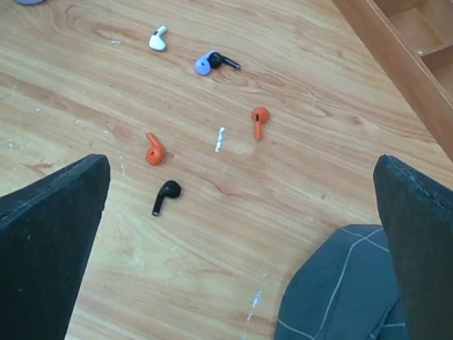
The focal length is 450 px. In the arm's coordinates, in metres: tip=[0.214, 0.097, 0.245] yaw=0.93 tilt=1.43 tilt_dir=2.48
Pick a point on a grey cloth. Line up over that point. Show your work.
Grey cloth: at (341, 334)
Going straight down, the gripper lands at: (221, 297)
Error right in the picture ≈ 0.079 m
Error up in the picture ≈ -0.031 m
Picture right, in the arm's axes = (cos(yaw), sin(yaw)) = (cos(0.93), sin(0.93)) = (0.598, 0.802)
Picture up, in the arm's axes = (-sin(yaw), cos(yaw)) = (-0.802, 0.598)
Move = error right * picture right + error up * picture up = 0.079 * (0.598, 0.802) + (-0.031) * (-0.802, 0.598) = (0.072, 0.045) m
Target = tip + move = (0.214, 0.097) + (0.072, 0.045) = (0.286, 0.142) m
Distance to move = sqrt(0.072^2 + 0.045^2) = 0.085 m
Lined up to begin with (within 0.02 m)? 0.085 >= 0.02, so no
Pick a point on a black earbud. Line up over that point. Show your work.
Black earbud: at (172, 189)
Going straight down, the gripper lands at: (221, 297)
Error right in the picture ≈ -0.046 m
Error up in the picture ≈ 0.085 m
Picture right, in the arm's axes = (cos(yaw), sin(yaw)) = (cos(0.93), sin(0.93)) = (0.598, 0.802)
Picture up, in the arm's axes = (-sin(yaw), cos(yaw)) = (-0.802, 0.598)
Move = error right * picture right + error up * picture up = -0.046 * (0.598, 0.802) + 0.085 * (-0.802, 0.598) = (-0.096, 0.014) m
Target = tip + move = (0.214, 0.097) + (-0.096, 0.014) = (0.118, 0.111) m
Distance to move = sqrt((-0.096)^2 + 0.014^2) = 0.097 m
Lined up to begin with (within 0.02 m)? 0.097 >= 0.02, so no
